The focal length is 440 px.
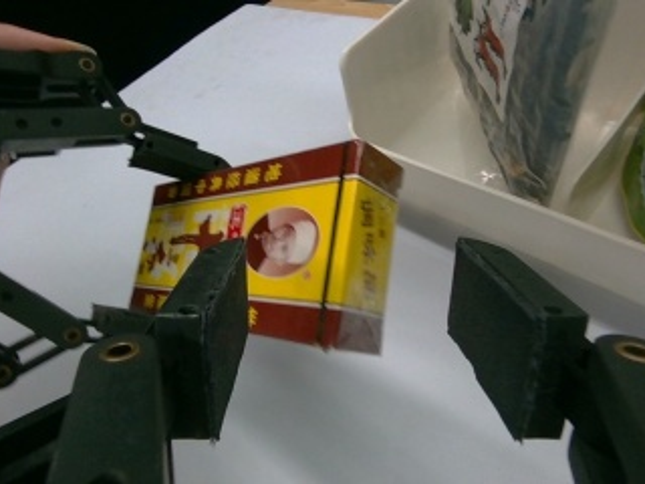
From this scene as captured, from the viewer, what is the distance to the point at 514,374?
7.3 centimetres

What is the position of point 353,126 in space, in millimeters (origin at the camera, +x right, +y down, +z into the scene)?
(19, -72, 274)

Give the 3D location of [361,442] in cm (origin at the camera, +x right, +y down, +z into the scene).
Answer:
(1.8, 9.3, 20.3)

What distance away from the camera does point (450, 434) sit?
19.6cm

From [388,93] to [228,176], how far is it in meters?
0.17

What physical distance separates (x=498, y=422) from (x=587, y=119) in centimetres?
20.9

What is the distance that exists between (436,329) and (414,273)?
0.04 metres

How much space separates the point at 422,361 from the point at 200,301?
17.2 cm

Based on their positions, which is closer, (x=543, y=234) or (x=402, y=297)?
(x=543, y=234)

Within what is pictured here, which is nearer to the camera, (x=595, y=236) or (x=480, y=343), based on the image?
(x=480, y=343)

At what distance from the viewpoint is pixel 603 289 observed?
0.22 metres

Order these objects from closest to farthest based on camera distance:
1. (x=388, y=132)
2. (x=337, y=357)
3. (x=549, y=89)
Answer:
(x=549, y=89) → (x=337, y=357) → (x=388, y=132)

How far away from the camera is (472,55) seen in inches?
9.37

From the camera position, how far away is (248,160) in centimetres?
36.1

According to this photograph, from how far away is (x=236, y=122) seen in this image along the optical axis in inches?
15.89

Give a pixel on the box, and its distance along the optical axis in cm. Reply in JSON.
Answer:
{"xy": [277, 259], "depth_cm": 13.6}

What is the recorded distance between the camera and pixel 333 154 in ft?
0.44

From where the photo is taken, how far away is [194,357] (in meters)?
0.07
